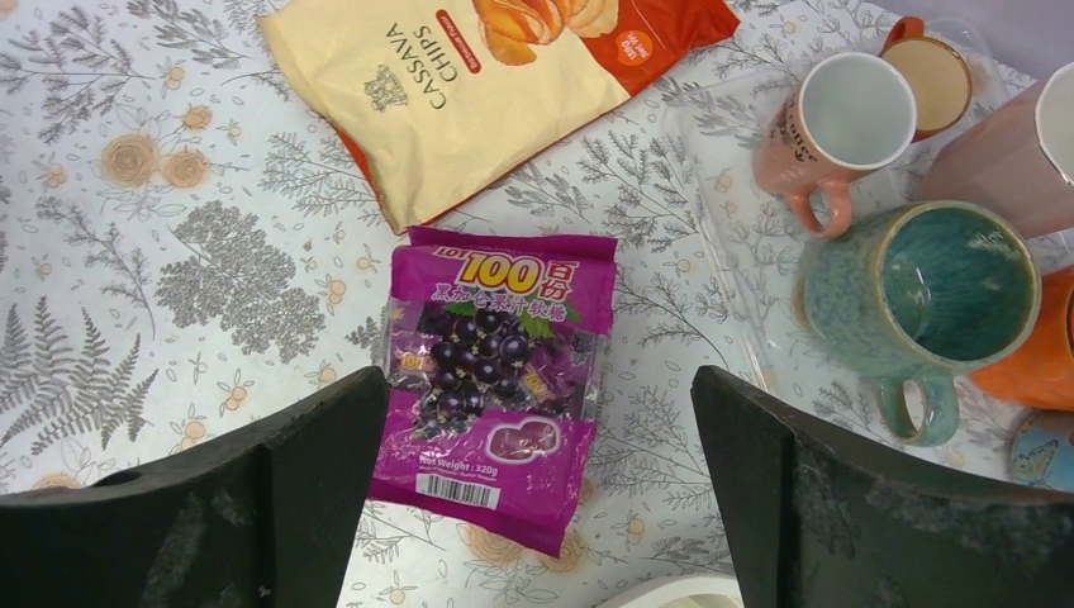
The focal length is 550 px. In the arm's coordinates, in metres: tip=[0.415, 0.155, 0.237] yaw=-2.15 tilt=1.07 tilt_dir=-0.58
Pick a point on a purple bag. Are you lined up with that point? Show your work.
Purple bag: at (494, 418)
Spot straight below the gripper: (539, 397)
Offset right in the picture ≈ -0.024 m
Offset up in the picture ≈ -0.011 m
Picture right, in the arm's axes = (cos(yaw), sin(yaw)) = (cos(-2.15), sin(-2.15)) = (-0.547, -0.837)
Picture up, in the arm's axes = (-sin(yaw), cos(yaw)) = (0.837, -0.547)
Move = offset right × picture right + offset up × picture up = -0.024 × (-0.547, -0.837) + (-0.011) × (0.837, -0.547) = (0.004, 0.026) m
Goal = tip + move = (0.415, 0.155) + (0.004, 0.026) = (0.419, 0.181) m
Distance to move = √(0.004² + 0.026²) = 0.026 m
Lined up (within 0.02 m)? 0.026 ≥ 0.02, so no
